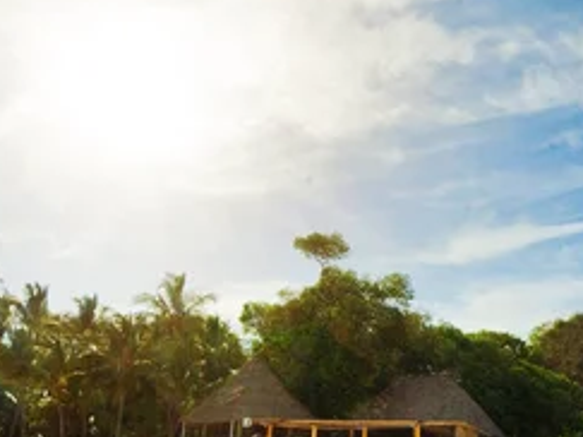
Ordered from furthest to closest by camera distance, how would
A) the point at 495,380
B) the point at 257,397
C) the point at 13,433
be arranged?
the point at 13,433, the point at 495,380, the point at 257,397

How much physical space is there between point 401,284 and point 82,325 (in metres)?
15.9

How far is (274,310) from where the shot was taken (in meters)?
30.9

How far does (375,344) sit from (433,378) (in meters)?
2.69

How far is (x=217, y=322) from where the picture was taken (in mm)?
39351

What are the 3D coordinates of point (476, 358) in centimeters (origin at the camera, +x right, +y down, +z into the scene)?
(875, 665, 3307)

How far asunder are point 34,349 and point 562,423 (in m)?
25.1

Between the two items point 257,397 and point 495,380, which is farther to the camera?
point 495,380

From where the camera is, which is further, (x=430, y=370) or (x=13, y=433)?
(x=13, y=433)

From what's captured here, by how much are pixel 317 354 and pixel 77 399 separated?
1385 cm

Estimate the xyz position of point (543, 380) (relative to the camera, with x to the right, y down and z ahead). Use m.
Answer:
(12.10, 7.81, 33.24)

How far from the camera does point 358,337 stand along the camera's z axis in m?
28.6

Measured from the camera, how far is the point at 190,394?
34029mm

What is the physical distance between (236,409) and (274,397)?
5.12 feet

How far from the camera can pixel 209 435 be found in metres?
30.5

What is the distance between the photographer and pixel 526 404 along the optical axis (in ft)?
107

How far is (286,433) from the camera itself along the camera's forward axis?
29593mm

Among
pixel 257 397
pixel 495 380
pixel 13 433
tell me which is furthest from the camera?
pixel 13 433

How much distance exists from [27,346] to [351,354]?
16457 mm

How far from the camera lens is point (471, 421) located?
26.0 m

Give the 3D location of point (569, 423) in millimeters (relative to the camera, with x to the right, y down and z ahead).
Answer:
(12892, 9540, 31932)

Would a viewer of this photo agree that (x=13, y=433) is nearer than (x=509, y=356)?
No

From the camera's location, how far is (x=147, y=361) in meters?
33.6
